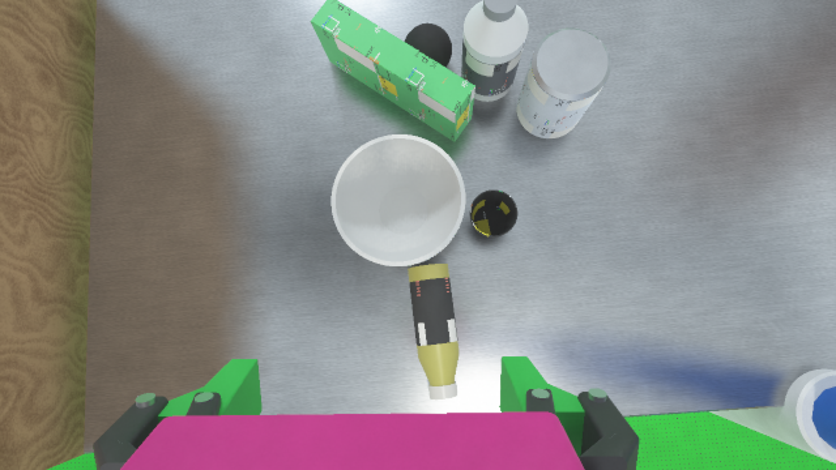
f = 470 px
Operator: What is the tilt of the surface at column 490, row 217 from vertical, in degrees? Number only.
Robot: 90
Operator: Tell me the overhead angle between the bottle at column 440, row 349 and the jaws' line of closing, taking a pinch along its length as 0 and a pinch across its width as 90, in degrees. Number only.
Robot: 84
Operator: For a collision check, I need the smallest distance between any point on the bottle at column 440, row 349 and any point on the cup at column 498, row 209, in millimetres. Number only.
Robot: 47
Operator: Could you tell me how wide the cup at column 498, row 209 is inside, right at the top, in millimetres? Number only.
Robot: 47
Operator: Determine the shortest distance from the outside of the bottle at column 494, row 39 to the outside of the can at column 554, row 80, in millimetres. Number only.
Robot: 13
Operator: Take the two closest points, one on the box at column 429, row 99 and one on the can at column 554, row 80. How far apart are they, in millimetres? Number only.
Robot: 53
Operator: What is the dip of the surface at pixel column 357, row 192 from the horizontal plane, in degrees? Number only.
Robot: 52
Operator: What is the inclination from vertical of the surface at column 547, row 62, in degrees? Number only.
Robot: 90
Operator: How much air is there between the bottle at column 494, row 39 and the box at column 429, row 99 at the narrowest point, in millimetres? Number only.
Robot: 23
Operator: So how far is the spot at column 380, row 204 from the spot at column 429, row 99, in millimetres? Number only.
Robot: 133
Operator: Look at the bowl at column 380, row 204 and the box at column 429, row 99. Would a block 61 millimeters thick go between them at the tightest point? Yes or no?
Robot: No.
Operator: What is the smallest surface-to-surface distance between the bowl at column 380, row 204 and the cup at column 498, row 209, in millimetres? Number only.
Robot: 7
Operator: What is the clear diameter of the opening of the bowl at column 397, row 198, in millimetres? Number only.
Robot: 130
